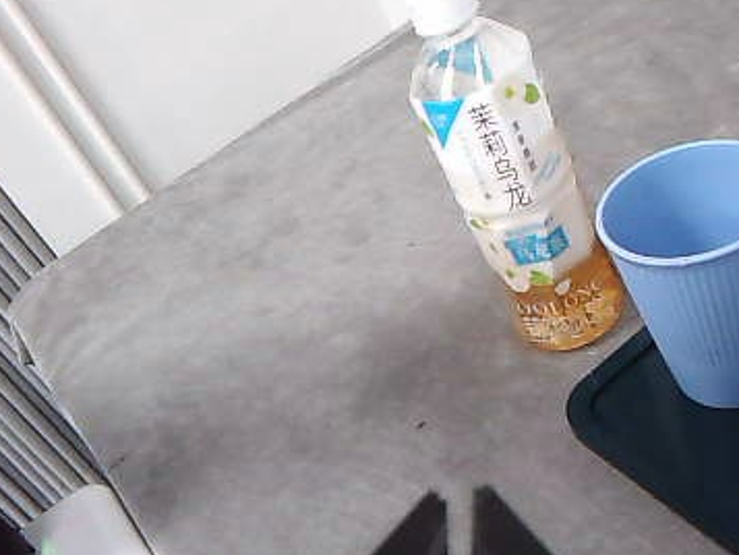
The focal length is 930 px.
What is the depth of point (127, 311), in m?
0.723
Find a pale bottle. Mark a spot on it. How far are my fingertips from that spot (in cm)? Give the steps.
Where the fingertips would meet: pixel (462, 521), depth ≈ 12.3 cm
Pale bottle: pixel (501, 197), depth ≈ 43.7 cm
Ahead = object depth − fingertip depth = 43.7 − 12.3 = 31.4 cm
Right of the fingertips ≈ 2.1 cm
Down from the fingertips ≈ -7.6 cm
Straight-line distance = √(ahead² + right² + down²) = √(31.4² + 2.1² + (-7.6)²) = 32.4 cm
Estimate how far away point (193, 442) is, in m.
0.576
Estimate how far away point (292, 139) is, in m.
0.847
